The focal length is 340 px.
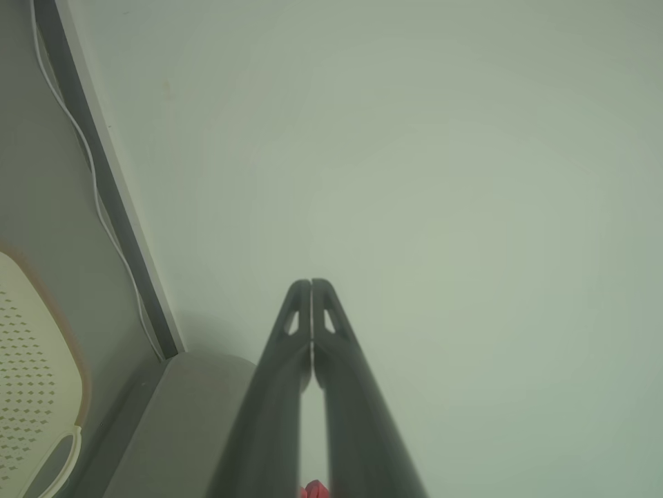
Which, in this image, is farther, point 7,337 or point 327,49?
point 327,49

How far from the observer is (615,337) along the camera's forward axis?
33.97 inches

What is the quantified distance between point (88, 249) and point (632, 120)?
1.110 metres

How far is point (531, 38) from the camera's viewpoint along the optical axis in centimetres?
59.0

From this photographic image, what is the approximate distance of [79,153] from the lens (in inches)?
26.04

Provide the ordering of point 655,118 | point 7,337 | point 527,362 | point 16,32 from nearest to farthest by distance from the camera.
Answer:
point 7,337 < point 16,32 < point 655,118 < point 527,362

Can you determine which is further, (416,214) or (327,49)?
(416,214)

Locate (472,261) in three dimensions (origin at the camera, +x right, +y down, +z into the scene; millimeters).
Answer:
(328, 29, 787)

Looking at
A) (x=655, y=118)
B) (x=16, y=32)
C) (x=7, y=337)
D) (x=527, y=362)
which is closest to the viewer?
(x=7, y=337)

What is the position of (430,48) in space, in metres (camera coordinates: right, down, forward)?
(0.173, -0.350, 0.598)

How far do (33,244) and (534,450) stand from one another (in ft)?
4.877

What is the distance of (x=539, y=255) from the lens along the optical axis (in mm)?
776

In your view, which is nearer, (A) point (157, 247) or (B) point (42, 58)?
(B) point (42, 58)

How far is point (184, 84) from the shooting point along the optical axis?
626 millimetres

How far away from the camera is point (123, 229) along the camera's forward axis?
29.74 inches

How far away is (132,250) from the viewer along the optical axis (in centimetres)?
78.1

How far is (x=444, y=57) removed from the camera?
605mm

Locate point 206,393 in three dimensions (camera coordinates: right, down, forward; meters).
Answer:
(-0.267, 0.309, 0.691)

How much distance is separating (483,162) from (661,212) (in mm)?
420

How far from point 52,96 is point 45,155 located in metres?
0.119

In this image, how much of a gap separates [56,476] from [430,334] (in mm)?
795

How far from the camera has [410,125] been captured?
0.658 m

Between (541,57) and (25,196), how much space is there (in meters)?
0.921
